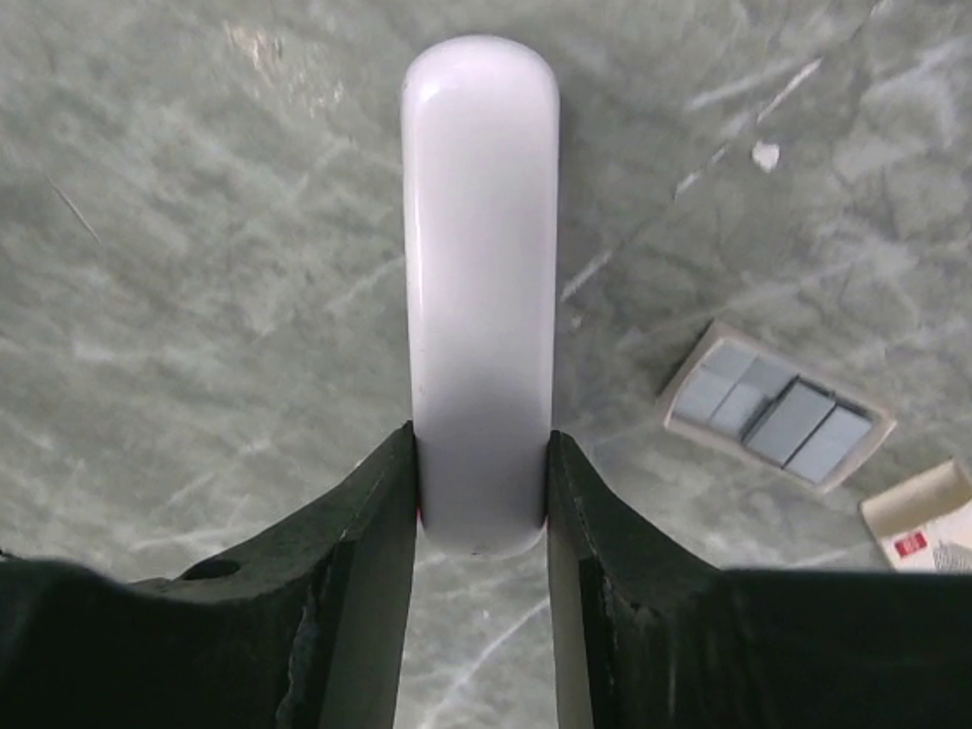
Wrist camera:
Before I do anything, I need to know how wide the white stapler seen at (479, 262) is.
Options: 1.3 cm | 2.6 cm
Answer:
2.6 cm
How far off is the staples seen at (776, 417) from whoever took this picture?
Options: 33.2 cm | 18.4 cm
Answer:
18.4 cm
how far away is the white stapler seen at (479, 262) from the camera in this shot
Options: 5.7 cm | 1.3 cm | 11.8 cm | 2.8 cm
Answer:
11.8 cm
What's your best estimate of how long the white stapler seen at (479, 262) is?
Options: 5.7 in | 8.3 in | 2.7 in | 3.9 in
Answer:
3.9 in
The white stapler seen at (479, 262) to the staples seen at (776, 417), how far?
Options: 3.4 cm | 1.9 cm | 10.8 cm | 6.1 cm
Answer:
10.8 cm
